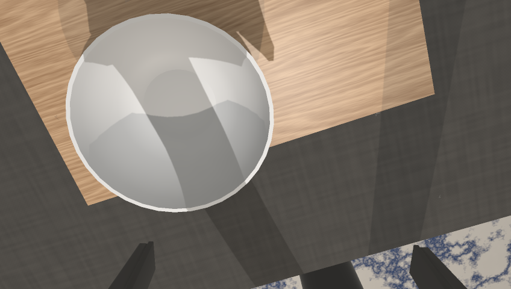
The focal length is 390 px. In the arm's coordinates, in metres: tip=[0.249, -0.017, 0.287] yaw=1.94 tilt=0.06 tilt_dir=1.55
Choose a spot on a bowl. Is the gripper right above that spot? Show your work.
Bowl: at (169, 112)
Where the gripper would land: (253, 108)
Error right in the image ≈ -0.071 m
Error up in the image ≈ -0.010 m
Image right, in the arm's axes = (cos(yaw), sin(yaw)) = (cos(1.94), sin(1.94)) = (-0.361, 0.933)
Image up, in the arm's axes = (-sin(yaw), cos(yaw)) = (-0.933, -0.361)
Move = error right * image right + error up * image up = -0.071 * (-0.361, 0.933) + (-0.010) * (-0.933, -0.361) = (0.035, -0.063) m
Goal = tip + move = (0.249, -0.017) + (0.035, -0.063) = (0.284, -0.080) m
Length of the move = sqrt(0.035^2 + (-0.063)^2) = 0.072 m
Lined up (within 0.02 m)? 0.072 >= 0.02, so no
